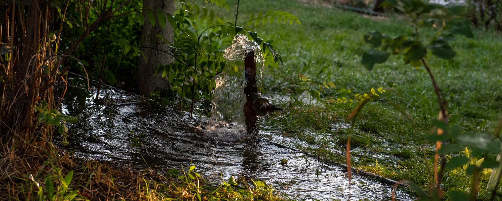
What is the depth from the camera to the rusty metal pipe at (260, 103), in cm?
525.9
